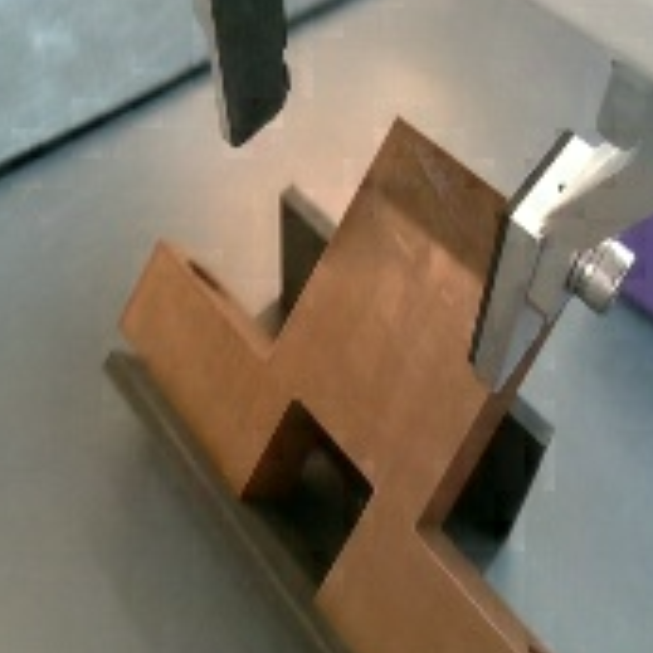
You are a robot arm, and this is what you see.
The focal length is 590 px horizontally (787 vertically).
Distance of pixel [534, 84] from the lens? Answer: 38.1cm
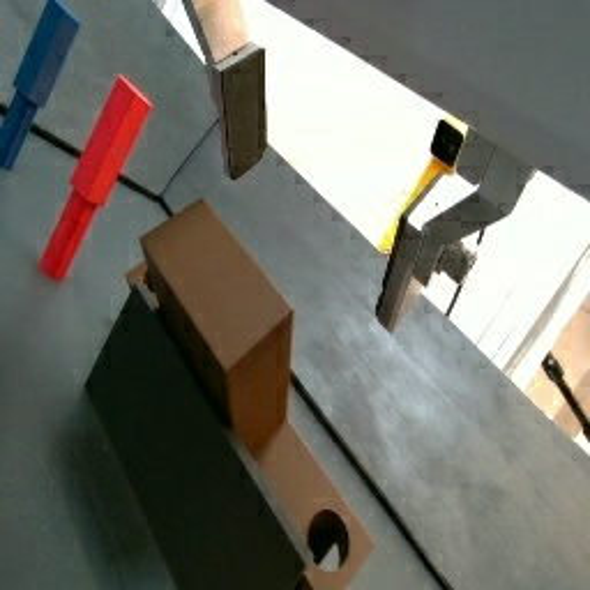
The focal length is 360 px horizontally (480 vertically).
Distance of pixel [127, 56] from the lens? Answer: 45.2cm
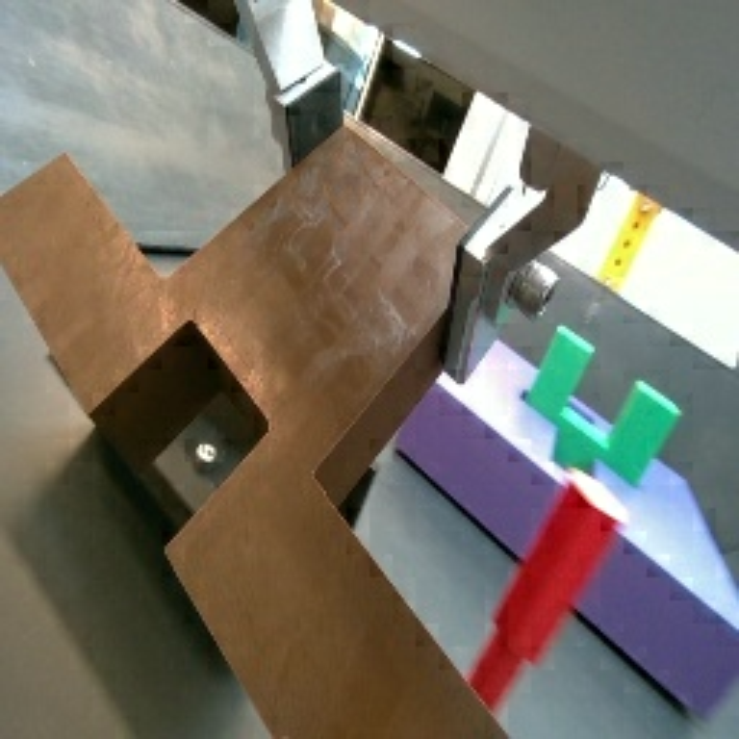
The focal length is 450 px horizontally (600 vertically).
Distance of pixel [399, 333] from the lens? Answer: 11.1cm
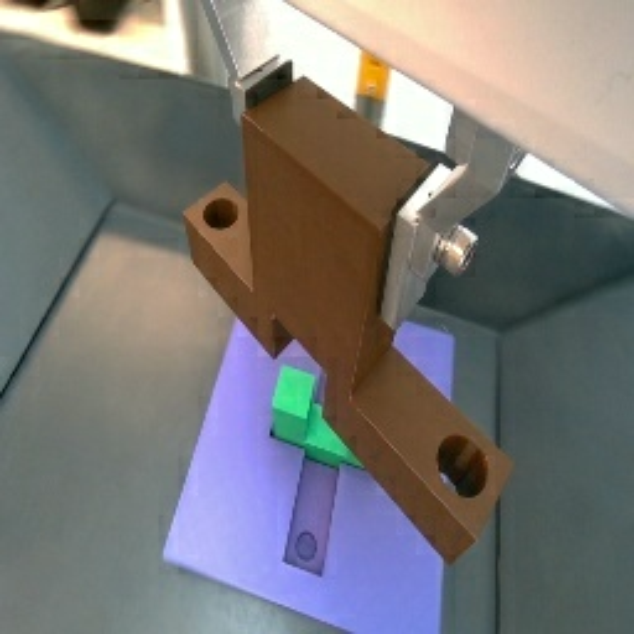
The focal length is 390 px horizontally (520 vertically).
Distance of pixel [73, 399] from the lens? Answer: 41.8cm
